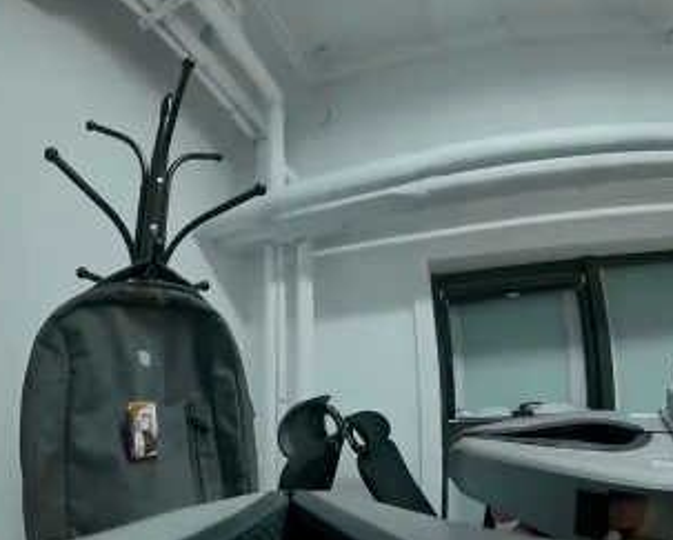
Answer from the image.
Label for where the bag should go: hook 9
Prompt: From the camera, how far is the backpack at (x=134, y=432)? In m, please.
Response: ~0.32 m

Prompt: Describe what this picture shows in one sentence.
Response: A dark backpack hangs on a black coat stand in a white room with pipes along the walls, a dark-framed window and a grey object at the lower right.

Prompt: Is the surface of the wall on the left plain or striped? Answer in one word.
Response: Plain

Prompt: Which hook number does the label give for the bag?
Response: Hook 9

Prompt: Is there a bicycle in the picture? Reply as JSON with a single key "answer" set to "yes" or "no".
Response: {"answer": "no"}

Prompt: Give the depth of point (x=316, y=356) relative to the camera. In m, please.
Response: ~1.79 m

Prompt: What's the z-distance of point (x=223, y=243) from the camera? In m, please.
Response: ~1.89 m

